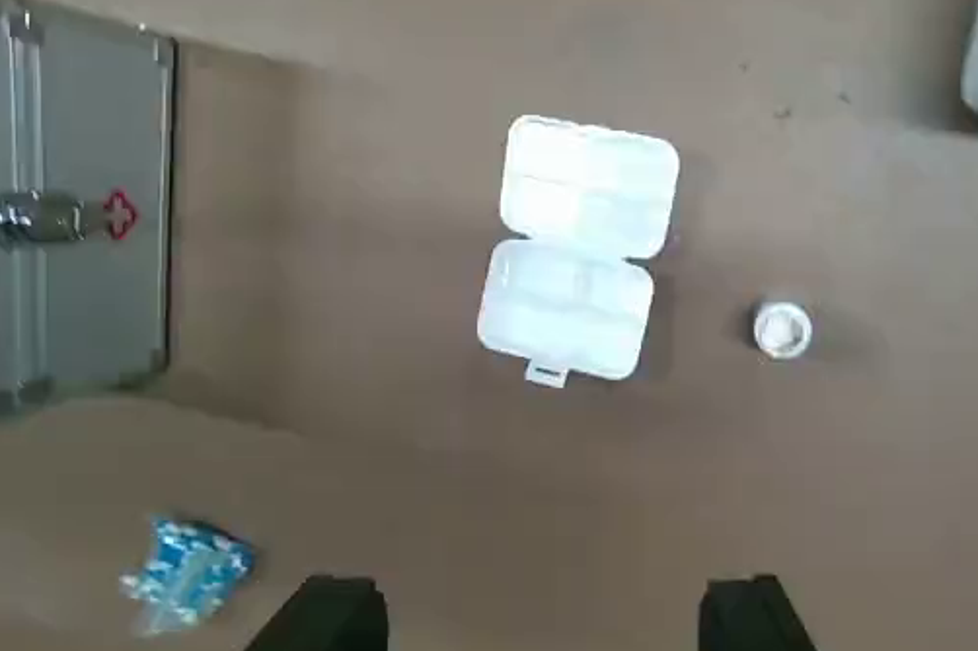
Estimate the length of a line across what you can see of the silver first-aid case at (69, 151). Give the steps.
Physical size: about 23.6 cm
Edges: (69, 10), (69, 392)
Apparent size = 392 - 10 = 382 px
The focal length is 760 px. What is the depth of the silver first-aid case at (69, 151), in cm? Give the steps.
Distance = focal length * physical size / apparent size = 760 * 23.6 / 382 = 47.0 cm
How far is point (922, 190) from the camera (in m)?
0.453
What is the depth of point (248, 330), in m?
0.565
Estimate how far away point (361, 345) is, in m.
0.549
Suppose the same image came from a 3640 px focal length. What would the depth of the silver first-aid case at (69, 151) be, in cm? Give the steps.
Distance = focal length * physical size / apparent size = 3640 * 23.6 / 382 = 224.9 cm
